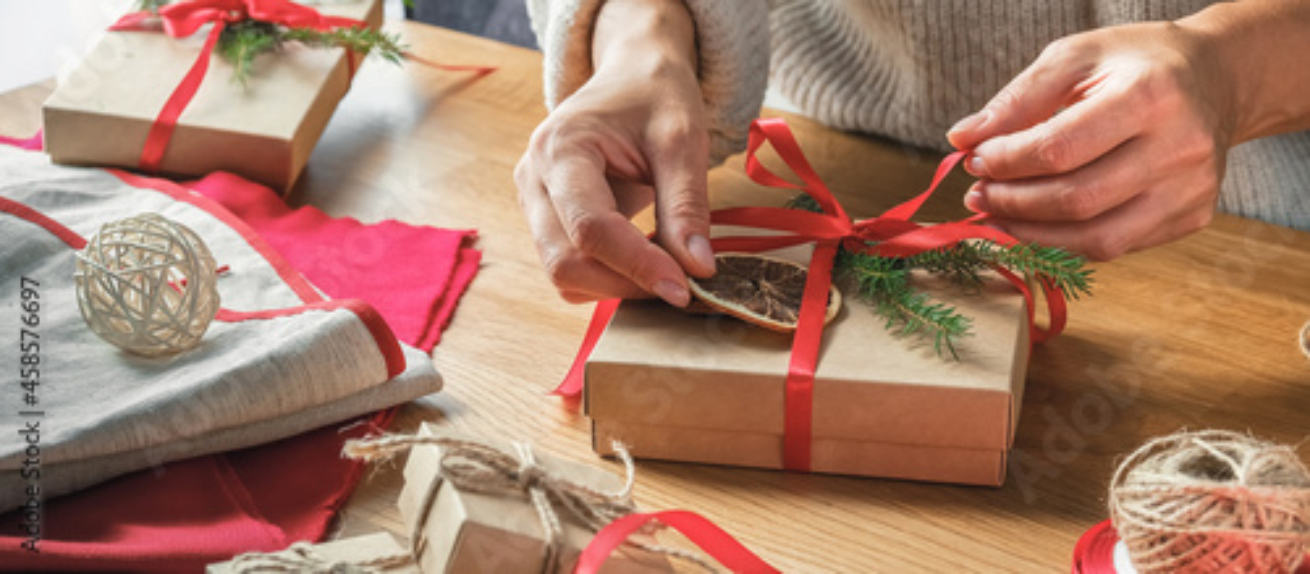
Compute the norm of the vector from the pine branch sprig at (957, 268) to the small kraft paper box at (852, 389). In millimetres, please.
108
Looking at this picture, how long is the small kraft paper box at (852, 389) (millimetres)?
189
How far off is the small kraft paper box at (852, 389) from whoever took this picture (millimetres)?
886
